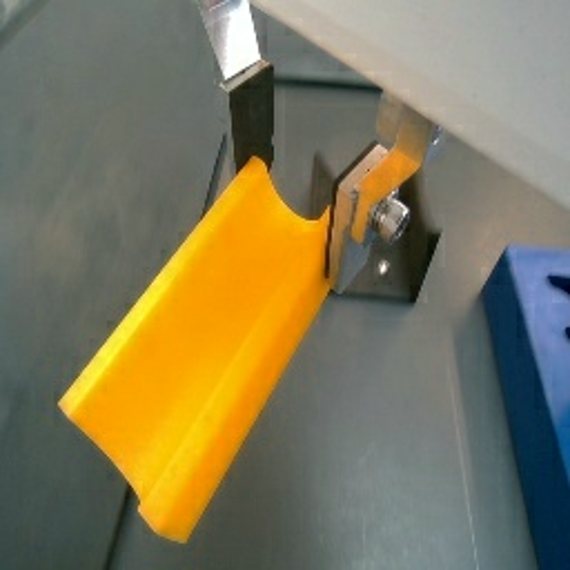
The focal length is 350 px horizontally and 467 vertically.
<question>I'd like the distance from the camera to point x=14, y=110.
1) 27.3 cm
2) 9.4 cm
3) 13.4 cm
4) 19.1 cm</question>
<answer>1)</answer>
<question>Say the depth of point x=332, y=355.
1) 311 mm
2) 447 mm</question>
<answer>1)</answer>
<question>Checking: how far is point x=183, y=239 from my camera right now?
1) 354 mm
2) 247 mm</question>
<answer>1)</answer>
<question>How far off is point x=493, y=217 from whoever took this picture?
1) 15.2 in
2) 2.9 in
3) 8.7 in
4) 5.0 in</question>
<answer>1)</answer>
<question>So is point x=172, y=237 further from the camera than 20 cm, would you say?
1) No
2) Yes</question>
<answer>2)</answer>
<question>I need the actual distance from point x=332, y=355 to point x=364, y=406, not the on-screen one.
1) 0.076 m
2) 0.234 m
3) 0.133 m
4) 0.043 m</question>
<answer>4)</answer>
